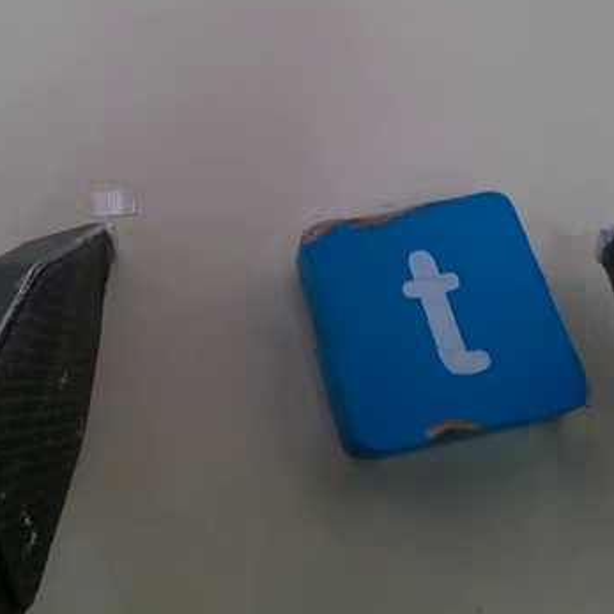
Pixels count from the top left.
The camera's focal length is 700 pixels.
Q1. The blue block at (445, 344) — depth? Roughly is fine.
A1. I'd estimate 9 cm.

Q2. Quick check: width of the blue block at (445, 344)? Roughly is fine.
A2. I'd estimate 3 cm.

